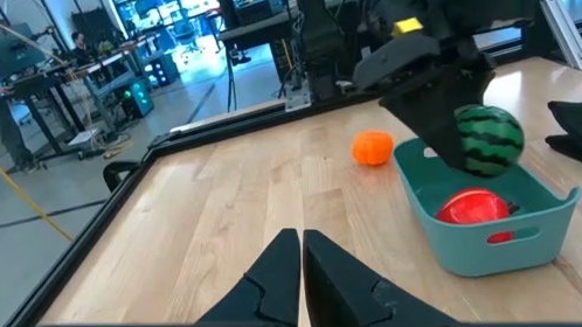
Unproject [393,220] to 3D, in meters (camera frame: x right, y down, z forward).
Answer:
(0.101, 0.057, 0.382)

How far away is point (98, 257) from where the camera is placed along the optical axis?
0.473 metres

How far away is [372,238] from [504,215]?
0.120 m

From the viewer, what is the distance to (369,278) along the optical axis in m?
0.074

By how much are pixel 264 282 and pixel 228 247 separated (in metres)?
0.361

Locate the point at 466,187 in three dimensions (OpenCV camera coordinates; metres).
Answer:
(0.178, 0.025, 0.394)

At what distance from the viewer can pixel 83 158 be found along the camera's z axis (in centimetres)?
378.8

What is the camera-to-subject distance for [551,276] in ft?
0.903

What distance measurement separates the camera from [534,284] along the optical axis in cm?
27.3

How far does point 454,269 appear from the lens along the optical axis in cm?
29.5

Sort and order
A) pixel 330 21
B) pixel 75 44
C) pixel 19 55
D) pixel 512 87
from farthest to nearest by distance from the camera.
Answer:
pixel 75 44 → pixel 19 55 → pixel 330 21 → pixel 512 87

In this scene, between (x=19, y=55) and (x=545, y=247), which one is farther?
(x=19, y=55)

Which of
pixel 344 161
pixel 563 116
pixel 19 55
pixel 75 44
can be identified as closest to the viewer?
pixel 563 116

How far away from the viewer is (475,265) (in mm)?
286

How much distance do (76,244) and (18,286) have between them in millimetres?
1968

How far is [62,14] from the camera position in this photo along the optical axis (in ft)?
13.891

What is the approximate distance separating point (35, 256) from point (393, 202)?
2503 millimetres

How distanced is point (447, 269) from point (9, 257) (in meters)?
2.795

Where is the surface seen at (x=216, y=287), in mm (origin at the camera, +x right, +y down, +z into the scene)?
(-73, 122, 360)

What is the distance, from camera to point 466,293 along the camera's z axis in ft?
0.924

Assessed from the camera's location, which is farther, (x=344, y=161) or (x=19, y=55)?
(x=19, y=55)

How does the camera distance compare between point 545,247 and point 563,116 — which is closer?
point 545,247

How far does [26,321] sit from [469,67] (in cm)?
51.5
